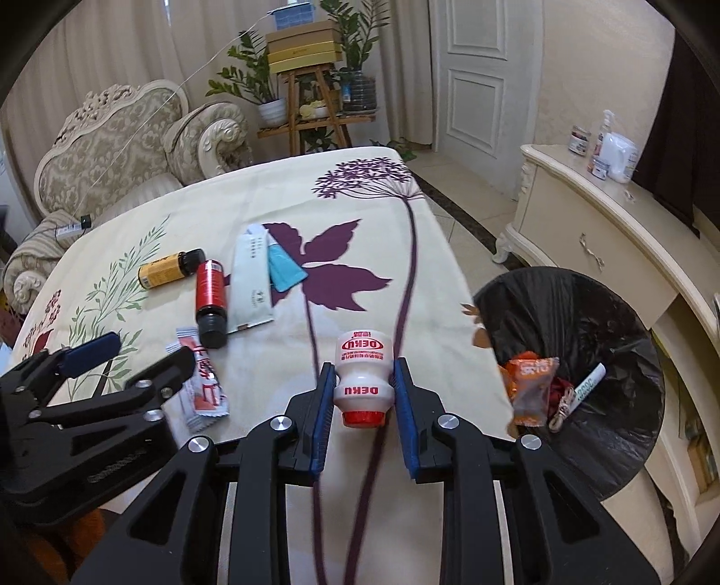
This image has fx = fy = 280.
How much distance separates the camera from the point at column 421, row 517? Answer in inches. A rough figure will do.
4 in
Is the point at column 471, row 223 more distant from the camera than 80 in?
No
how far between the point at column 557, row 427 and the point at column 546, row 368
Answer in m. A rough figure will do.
0.08 m
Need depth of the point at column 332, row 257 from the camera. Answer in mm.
208 mm
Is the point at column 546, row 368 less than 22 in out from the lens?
Yes
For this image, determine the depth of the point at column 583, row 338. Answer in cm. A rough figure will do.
29 cm
